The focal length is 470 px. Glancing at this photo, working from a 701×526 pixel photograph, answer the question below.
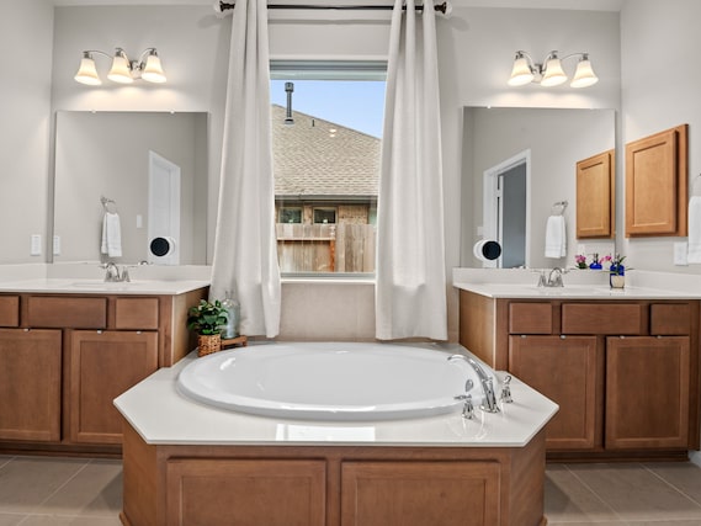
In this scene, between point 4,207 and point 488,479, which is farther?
point 4,207

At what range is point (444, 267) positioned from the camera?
2.80 m

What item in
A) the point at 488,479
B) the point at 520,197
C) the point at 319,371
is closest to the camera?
the point at 488,479

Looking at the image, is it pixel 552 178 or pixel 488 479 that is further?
pixel 552 178

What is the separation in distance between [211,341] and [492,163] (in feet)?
6.61

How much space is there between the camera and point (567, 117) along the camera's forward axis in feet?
10.1

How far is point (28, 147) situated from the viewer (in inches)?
110

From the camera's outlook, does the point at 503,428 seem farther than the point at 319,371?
No

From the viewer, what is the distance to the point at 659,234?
9.11ft

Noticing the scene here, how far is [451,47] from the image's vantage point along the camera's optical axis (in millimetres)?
3005

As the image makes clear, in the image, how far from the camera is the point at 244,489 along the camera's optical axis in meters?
1.48

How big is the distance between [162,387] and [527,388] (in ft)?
5.17

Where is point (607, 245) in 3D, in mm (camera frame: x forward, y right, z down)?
(3080, 1639, -110)

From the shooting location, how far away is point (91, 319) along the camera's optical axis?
7.66ft

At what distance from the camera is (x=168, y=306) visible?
92.9 inches

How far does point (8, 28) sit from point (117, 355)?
1.95 m

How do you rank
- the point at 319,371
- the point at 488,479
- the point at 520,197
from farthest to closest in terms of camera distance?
1. the point at 520,197
2. the point at 319,371
3. the point at 488,479

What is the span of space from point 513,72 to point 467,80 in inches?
10.9

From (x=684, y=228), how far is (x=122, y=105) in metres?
3.37

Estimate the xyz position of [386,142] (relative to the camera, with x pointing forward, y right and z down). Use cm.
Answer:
(281, 21, -71)

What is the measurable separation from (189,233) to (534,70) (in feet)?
7.85

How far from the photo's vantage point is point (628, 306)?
2.45m

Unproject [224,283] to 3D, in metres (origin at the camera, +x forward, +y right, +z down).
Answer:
(2.78, -0.74, 0.12)
